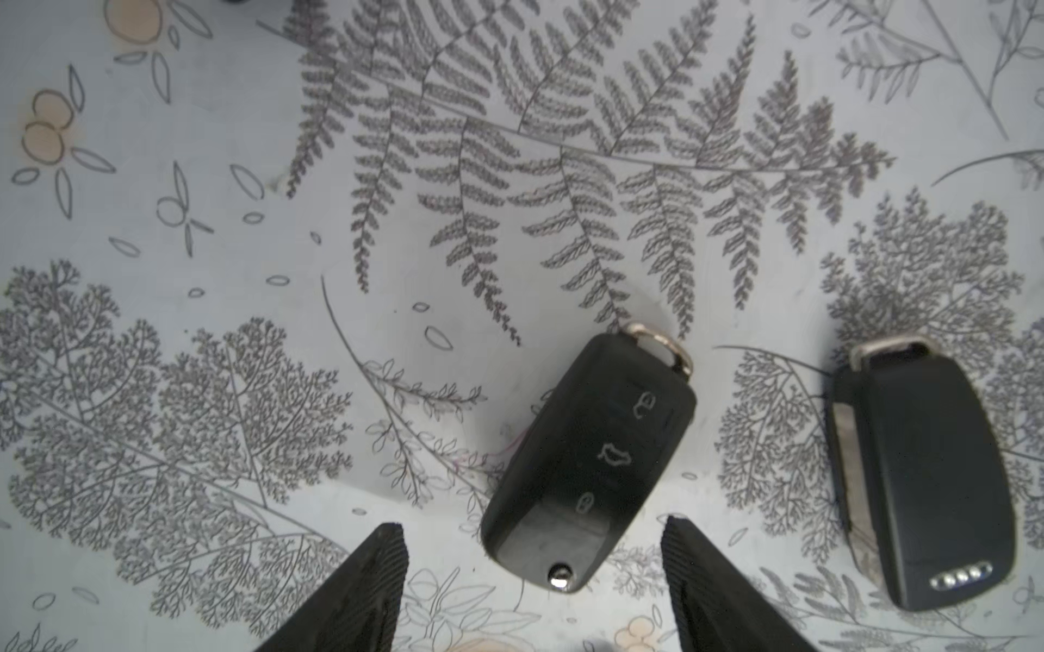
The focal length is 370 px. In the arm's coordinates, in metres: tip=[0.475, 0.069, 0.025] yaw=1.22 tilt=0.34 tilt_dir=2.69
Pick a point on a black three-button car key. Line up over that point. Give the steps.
Black three-button car key: at (588, 457)
Where the gripper would land: (528, 535)
Offset right in the picture ≈ 0.014 m
Offset up in the picture ≈ 0.023 m
Picture right, in the arm's axes = (cos(yaw), sin(yaw)) = (cos(1.22), sin(1.22)) = (0.344, 0.939)
Picture up, in the arm's axes = (-sin(yaw), cos(yaw)) = (-0.939, 0.344)
Move = offset right * picture right + offset up * picture up = 0.014 * (0.344, 0.939) + 0.023 * (-0.939, 0.344) = (-0.017, 0.021) m
New position = tip + move = (0.475, 0.069) + (-0.017, 0.021) = (0.458, 0.090) m
Distance to move = sqrt((-0.017)^2 + 0.021^2) = 0.027 m
Lined up to begin with (within 0.02 m)? 0.027 >= 0.02, so no
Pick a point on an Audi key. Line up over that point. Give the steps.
Audi key: at (925, 474)
Where the gripper would land: (528, 535)
Offset right in the picture ≈ 0.098 m
Offset up in the picture ≈ 0.018 m
Picture right, in the arm's axes = (cos(yaw), sin(yaw)) = (cos(1.22), sin(1.22)) = (0.344, 0.939)
Picture up, in the arm's axes = (-sin(yaw), cos(yaw)) = (-0.939, 0.344)
Move = offset right * picture right + offset up * picture up = 0.098 * (0.344, 0.939) + 0.018 * (-0.939, 0.344) = (0.017, 0.098) m
New position = tip + move = (0.475, 0.069) + (0.017, 0.098) = (0.492, 0.167) m
Distance to move = sqrt(0.017^2 + 0.098^2) = 0.099 m
Lined up to begin with (within 0.02 m)? 0.099 >= 0.02, so no
